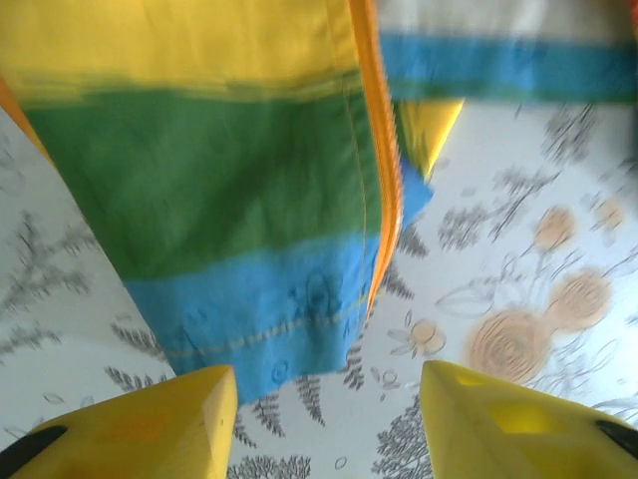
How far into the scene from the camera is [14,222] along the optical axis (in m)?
0.138

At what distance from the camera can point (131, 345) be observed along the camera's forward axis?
15.1 cm

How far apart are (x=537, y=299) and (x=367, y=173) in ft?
0.344

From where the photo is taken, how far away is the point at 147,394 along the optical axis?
76 mm

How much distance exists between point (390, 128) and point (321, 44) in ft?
0.116

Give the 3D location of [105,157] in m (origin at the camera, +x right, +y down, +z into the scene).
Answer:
(-0.056, -0.021, 0.100)

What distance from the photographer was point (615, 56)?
155 mm

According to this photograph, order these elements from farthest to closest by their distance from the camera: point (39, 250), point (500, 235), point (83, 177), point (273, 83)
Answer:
1. point (500, 235)
2. point (39, 250)
3. point (273, 83)
4. point (83, 177)

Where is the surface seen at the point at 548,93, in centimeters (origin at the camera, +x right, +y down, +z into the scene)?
(9.1, -5.9, 15.4)

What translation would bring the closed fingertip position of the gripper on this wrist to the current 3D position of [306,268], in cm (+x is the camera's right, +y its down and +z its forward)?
(-0.7, -2.5, 2.8)

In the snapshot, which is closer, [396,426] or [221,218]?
[221,218]

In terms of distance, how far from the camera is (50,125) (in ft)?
0.314

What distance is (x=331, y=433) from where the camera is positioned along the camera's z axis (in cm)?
16.9

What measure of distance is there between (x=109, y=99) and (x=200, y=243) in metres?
0.044

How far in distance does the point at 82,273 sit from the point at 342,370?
10.9cm

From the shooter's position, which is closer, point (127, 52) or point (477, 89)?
point (127, 52)

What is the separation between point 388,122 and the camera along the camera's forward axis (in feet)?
0.433

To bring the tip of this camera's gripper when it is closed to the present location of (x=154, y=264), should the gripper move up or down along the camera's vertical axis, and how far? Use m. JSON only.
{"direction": "up", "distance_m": 0.028}

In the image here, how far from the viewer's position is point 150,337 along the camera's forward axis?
151 millimetres

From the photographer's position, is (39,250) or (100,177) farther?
(39,250)

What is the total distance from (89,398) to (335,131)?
0.459ft

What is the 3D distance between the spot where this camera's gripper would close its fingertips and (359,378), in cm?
7.8

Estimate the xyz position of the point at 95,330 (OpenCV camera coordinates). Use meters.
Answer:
(-0.087, 0.035, 0.148)

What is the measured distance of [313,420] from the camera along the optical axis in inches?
6.56

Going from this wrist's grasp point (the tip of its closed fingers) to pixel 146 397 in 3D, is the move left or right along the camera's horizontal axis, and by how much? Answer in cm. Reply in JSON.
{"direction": "left", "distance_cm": 3.6}

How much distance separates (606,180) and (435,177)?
7.9cm

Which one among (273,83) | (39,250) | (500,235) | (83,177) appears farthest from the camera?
(500,235)
